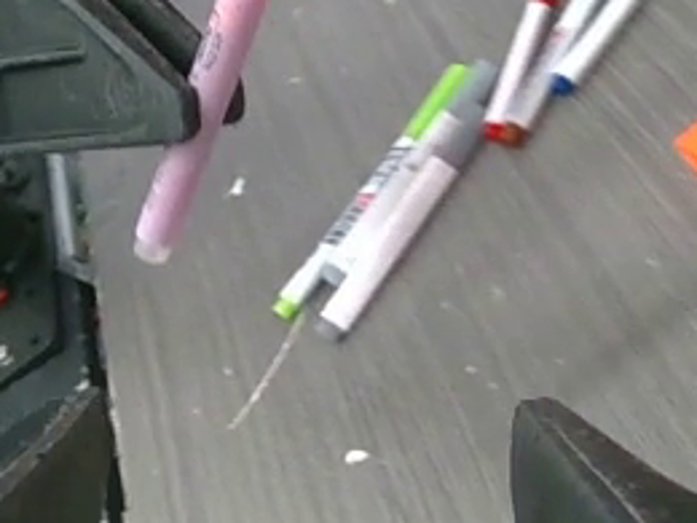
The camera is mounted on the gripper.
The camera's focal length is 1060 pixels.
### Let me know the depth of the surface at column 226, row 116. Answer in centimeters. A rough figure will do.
26 cm

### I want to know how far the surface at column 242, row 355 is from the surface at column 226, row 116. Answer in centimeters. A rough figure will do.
23 cm

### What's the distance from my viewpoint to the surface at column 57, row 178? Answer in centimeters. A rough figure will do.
64 cm

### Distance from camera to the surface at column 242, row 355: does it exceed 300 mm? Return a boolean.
true

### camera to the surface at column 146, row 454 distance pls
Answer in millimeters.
484 mm

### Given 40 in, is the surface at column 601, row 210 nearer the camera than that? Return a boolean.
true

